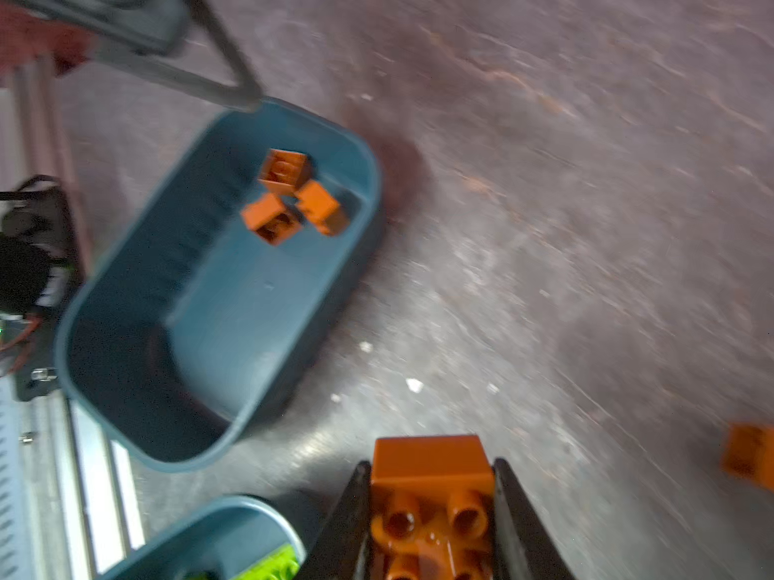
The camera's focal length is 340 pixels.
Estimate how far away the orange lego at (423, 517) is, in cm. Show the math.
True span ~ 2.8 cm
Endpoints: (371, 517), (489, 517)
Span in the image = 489 - 371 = 118 px
Distance = focal length * true span / span in the image = 340 * 2.8 / 118 = 8.1 cm
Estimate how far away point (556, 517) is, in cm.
22.5
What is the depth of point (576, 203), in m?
0.281
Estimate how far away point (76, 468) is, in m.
0.279
